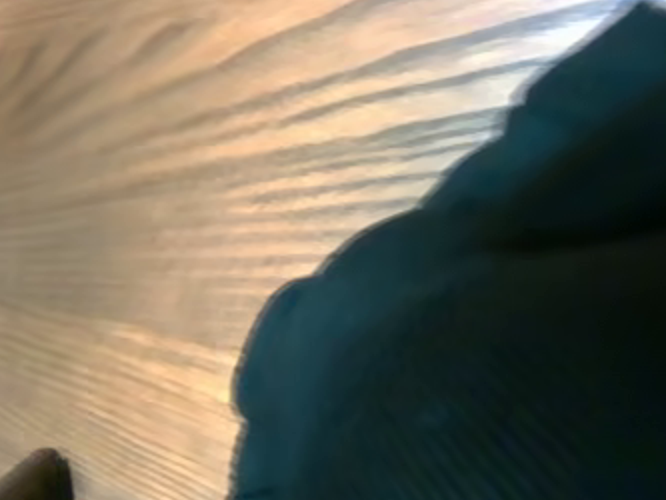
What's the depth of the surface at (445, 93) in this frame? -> The surface at (445, 93) sits 18.6 cm from the camera.
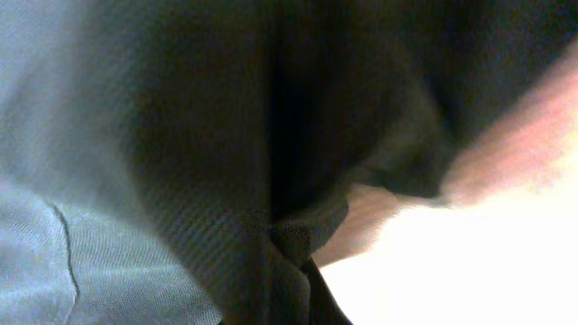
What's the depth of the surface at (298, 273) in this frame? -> The surface at (298, 273) sits 7.6 cm from the camera.
